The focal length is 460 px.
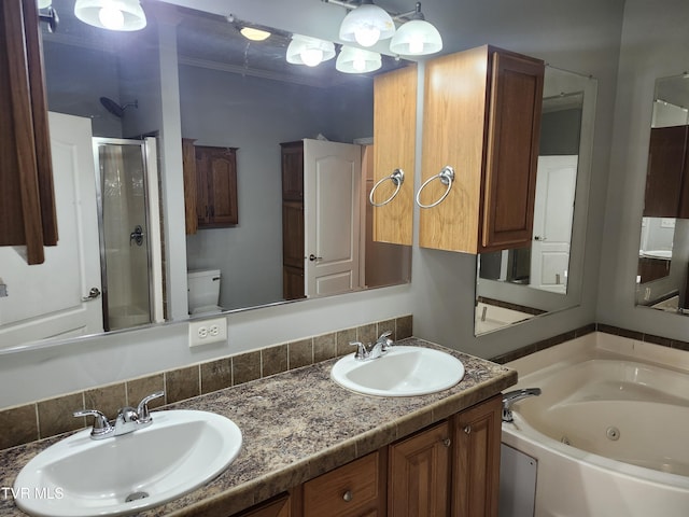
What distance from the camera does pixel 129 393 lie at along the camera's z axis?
134 cm

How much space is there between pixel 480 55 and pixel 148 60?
114cm

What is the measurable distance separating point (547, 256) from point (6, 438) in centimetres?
262

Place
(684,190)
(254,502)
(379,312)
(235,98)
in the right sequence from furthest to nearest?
1. (684,190)
2. (379,312)
3. (235,98)
4. (254,502)

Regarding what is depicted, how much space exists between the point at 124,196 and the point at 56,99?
29 cm

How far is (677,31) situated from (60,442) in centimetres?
351

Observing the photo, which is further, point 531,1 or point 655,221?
point 655,221

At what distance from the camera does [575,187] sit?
2787 mm

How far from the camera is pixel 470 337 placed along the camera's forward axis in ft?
7.52

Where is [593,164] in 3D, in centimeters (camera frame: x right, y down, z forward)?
(156, -59, 286)

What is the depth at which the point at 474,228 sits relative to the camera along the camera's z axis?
68.9 inches

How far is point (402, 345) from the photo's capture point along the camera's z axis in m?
1.96

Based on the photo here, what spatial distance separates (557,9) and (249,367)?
7.94 feet

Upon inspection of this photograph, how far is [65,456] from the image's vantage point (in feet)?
3.60

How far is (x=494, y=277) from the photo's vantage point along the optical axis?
7.81ft

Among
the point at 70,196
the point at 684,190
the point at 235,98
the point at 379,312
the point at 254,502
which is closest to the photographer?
the point at 254,502

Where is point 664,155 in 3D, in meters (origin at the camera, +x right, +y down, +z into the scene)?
(1.92, -0.61, 2.73)

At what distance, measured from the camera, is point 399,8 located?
6.04 ft

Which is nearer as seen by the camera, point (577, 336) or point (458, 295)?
point (458, 295)

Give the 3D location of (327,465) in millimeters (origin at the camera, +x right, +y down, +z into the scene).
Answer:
(-43, 529, 1166)

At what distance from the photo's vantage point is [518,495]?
2.01 metres

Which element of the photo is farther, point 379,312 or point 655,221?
point 655,221

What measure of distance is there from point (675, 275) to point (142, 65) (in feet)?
9.75
